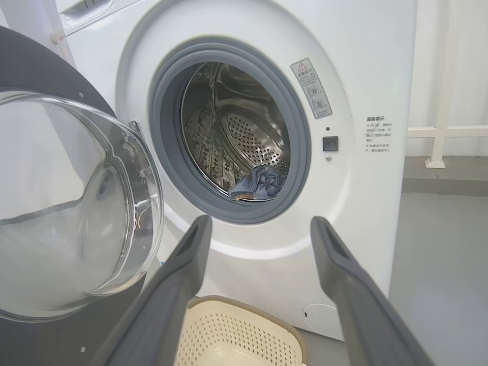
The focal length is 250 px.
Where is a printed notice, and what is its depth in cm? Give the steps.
Location: (302, 67)
Edges: (299, 61), (325, 116)
Size in the image = √((325 − 299)² + (116 − 61)²) = 61 px
True size ≈ 8.0 cm
Depth = focal length × true size / size in the image = 250 × 8.0 / 61 = 32.8 cm
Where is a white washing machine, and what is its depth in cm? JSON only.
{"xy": [252, 108], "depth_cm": 70.7}
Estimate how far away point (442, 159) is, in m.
1.024
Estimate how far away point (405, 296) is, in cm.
58.9
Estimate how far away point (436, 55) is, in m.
0.876
